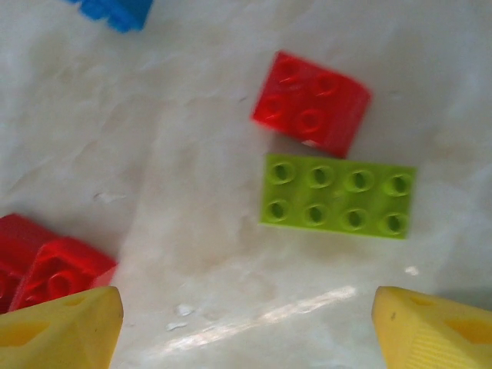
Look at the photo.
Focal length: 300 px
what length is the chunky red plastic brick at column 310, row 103 4.7 centimeters
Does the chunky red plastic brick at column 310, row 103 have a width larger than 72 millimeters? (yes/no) no
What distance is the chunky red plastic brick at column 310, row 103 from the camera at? 12.4 centimeters
